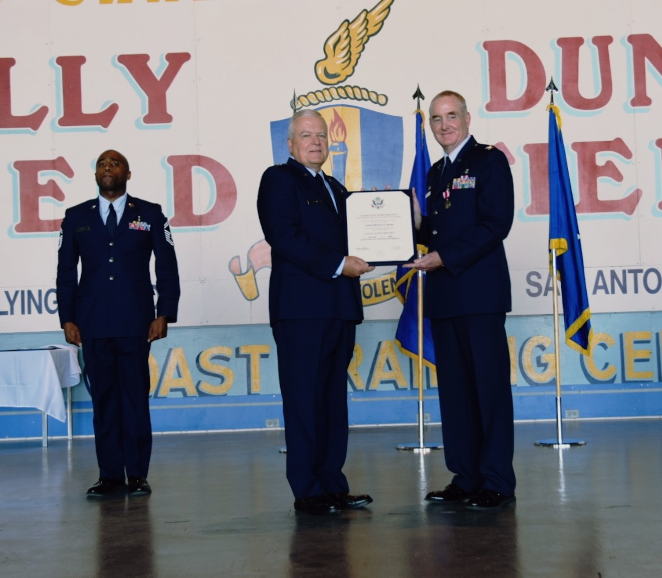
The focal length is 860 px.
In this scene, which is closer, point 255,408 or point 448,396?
point 448,396

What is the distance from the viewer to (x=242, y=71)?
674 centimetres

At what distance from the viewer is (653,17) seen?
6727mm

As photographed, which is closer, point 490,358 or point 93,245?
point 490,358

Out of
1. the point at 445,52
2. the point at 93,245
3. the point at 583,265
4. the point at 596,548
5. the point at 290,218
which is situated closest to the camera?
the point at 596,548

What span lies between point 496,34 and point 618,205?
1639mm

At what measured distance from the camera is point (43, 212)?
672 cm

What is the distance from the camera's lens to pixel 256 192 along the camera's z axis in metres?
6.85

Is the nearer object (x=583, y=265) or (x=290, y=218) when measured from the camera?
(x=290, y=218)

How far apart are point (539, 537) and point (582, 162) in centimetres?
457

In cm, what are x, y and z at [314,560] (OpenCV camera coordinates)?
(-5, 77, 244)

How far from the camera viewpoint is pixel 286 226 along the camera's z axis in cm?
323

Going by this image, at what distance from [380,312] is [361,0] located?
245cm

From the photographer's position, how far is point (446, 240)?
11.2 ft

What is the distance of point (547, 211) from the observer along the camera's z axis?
262 inches

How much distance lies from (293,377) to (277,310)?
266 mm

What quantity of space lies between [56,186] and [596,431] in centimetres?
443

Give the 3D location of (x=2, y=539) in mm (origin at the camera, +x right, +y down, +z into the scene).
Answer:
(-1125, 856, 2941)

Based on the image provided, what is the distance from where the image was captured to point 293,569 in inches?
92.1

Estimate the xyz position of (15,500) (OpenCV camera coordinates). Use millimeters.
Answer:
(-1398, 935, 3805)

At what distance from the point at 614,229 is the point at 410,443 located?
99.5 inches

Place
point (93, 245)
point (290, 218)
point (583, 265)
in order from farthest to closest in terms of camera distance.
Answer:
point (583, 265), point (93, 245), point (290, 218)

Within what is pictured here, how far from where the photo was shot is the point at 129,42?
22.2 feet
